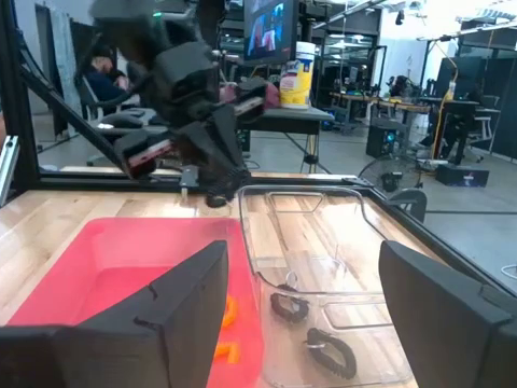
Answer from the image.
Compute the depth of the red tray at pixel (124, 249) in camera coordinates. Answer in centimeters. 44.3 cm
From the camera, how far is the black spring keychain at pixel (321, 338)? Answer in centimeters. 36.0 cm
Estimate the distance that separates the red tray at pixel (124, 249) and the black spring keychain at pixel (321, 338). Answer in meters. 0.266 m
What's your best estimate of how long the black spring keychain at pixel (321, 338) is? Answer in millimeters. 59 mm
